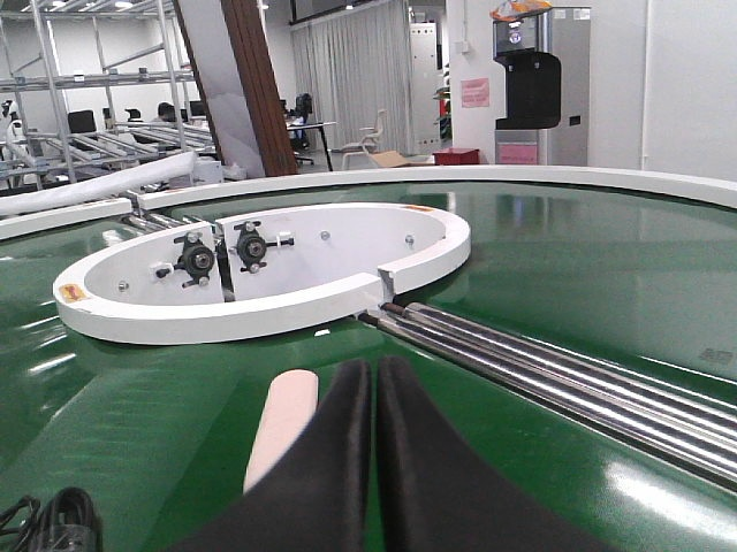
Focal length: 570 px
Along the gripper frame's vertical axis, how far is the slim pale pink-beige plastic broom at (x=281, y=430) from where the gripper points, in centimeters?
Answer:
It's 16.8 centimeters down.
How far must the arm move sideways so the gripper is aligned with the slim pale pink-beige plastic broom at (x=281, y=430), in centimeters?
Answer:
My estimate is 5.5 centimeters to the left.
